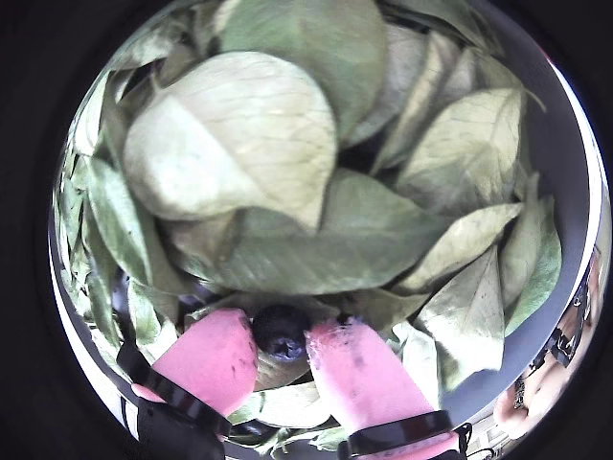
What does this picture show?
A gripper with two pink fingertips holds a small, dark, round berry-like object over a container full of dried green leaves.
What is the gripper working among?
A pile of dried leaves
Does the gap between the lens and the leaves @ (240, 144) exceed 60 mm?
Yes
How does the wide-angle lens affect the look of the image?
Circular fisheye view with black corners
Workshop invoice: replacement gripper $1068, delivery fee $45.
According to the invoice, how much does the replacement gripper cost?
The replacement gripper costs $1068.
